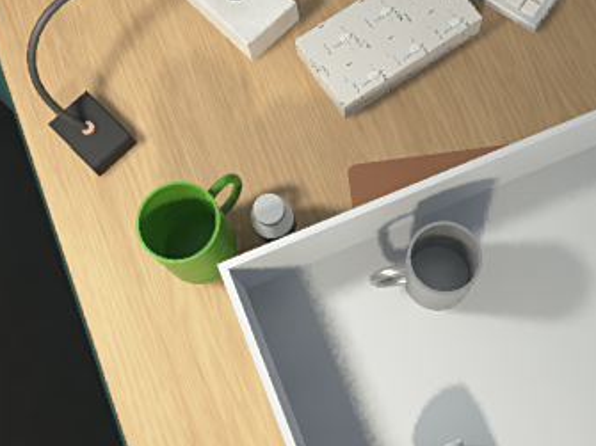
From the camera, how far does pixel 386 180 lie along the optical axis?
95.0 centimetres

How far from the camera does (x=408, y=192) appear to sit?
2.696 ft

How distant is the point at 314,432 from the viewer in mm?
892

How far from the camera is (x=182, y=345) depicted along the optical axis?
92.7 cm

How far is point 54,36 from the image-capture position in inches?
40.26

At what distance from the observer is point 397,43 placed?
0.95 meters

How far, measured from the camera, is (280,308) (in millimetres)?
924

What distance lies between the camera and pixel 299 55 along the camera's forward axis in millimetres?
988
